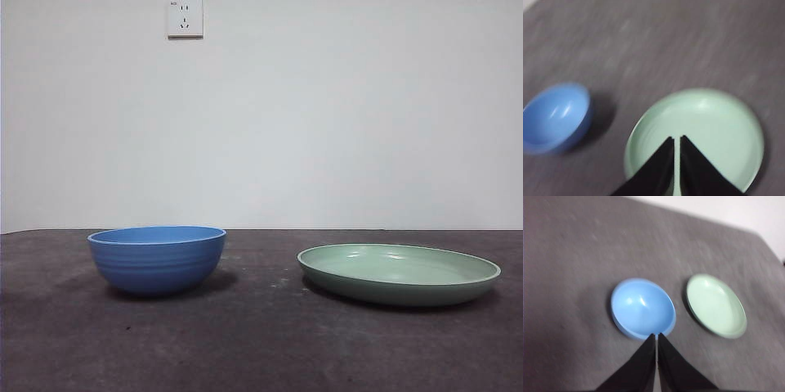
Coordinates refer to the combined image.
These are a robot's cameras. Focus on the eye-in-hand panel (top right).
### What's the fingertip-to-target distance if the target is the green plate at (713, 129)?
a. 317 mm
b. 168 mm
a

